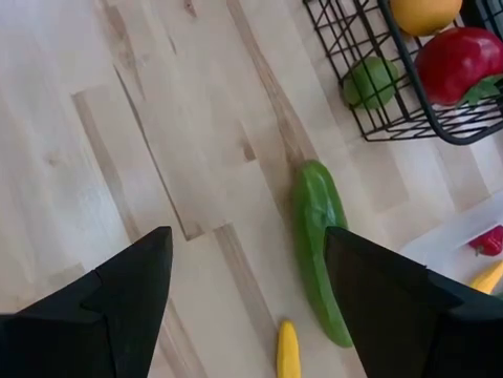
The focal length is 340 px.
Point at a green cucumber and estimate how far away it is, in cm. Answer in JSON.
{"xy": [318, 208], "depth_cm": 28.5}
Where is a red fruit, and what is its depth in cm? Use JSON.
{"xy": [460, 59], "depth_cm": 28.6}
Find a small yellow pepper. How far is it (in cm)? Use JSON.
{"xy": [488, 278], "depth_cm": 32.9}
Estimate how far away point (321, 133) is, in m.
0.327
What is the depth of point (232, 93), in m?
0.314
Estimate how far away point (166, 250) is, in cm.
9.2
